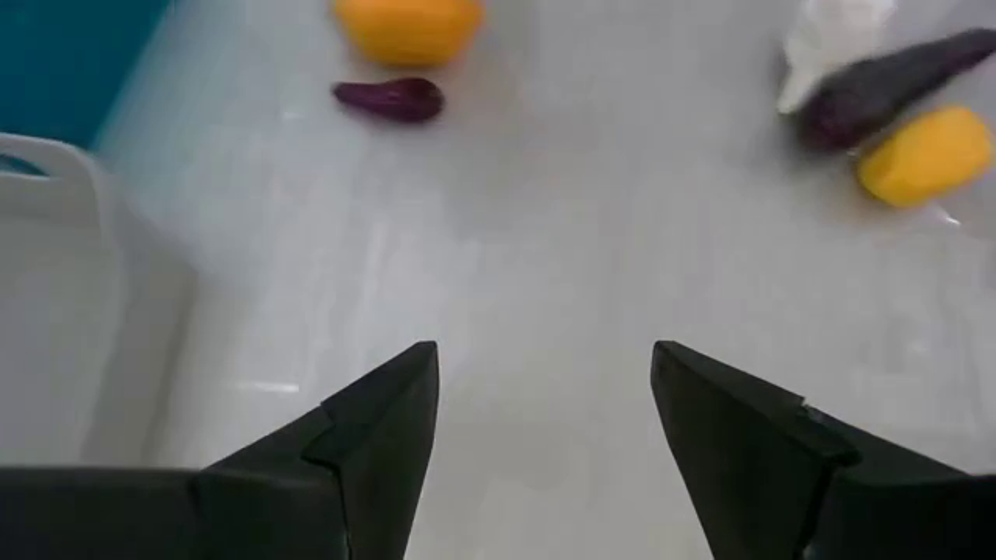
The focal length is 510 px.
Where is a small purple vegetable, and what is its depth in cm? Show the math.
Pixel: (406, 100)
Edges: (340, 100), (444, 100)
Span in pixels = 444 − 340 = 104 px
True span ≈ 5.6 cm
Depth = focal length × true span / span in pixels = 510 × 5.6 / 104 = 27.5 cm
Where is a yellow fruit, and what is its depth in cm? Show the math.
Pixel: (936, 154)
Edges: (909, 125), (943, 193)
Span in pixels = √((943 − 909)² + (193 − 125)²) = 76 px
True span ≈ 4.1 cm
Depth = focal length × true span / span in pixels = 510 × 4.1 / 76 = 27.5 cm
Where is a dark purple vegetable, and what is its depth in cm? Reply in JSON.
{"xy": [866, 94], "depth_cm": 27.3}
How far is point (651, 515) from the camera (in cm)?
24.4
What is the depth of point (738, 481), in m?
0.08
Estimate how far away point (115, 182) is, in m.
0.26
